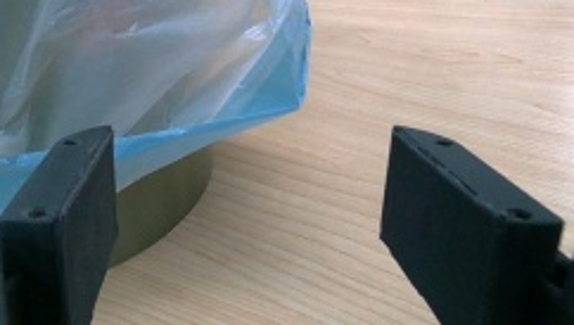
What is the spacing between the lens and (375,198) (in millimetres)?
252

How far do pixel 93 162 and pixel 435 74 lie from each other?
0.947 ft

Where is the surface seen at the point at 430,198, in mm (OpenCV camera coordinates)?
(24, 6, 94)

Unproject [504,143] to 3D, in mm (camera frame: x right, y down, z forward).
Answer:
(106, -10, 277)

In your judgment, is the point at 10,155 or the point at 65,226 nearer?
the point at 65,226

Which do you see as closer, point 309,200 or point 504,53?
point 309,200

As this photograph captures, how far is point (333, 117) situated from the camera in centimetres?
31.0

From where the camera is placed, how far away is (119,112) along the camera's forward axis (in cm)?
16.9

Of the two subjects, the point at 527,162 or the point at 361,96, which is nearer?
the point at 527,162

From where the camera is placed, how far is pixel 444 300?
91 mm

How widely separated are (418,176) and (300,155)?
18.7 centimetres

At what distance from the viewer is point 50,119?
0.529ft

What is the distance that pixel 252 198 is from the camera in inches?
10.16

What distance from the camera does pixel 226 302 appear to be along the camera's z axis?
209mm

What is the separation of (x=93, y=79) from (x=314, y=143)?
15.2 cm

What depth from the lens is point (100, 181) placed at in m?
0.090

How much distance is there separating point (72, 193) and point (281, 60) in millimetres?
128
